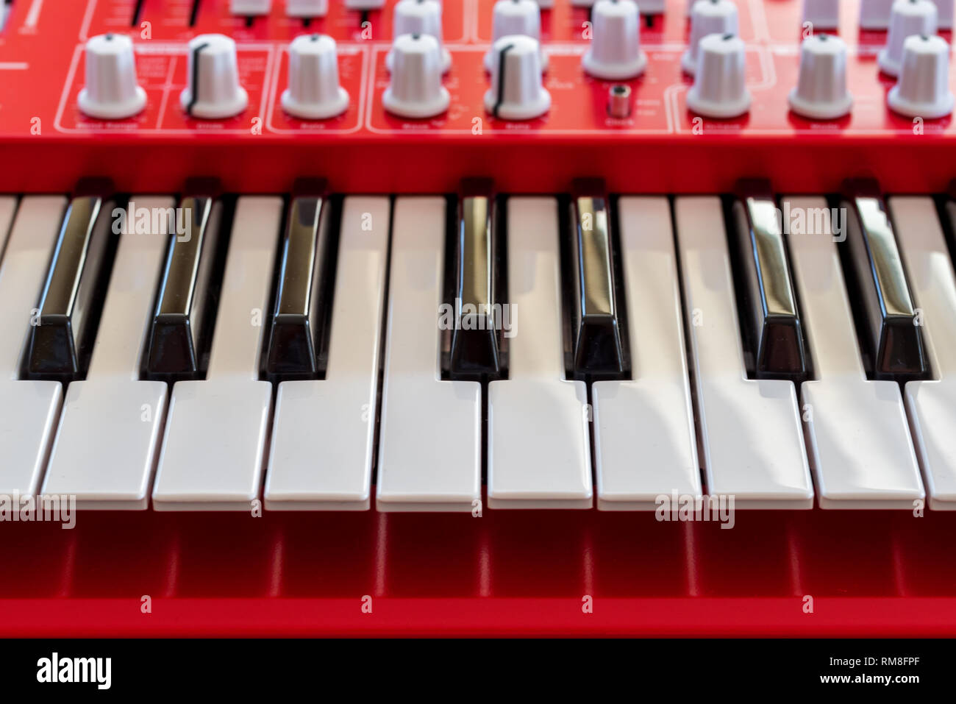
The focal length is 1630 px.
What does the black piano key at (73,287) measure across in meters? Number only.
0.013
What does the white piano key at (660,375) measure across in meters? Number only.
0.018
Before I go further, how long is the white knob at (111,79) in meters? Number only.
0.019
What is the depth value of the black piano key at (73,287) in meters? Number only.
0.348
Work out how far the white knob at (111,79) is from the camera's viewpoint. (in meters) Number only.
0.365
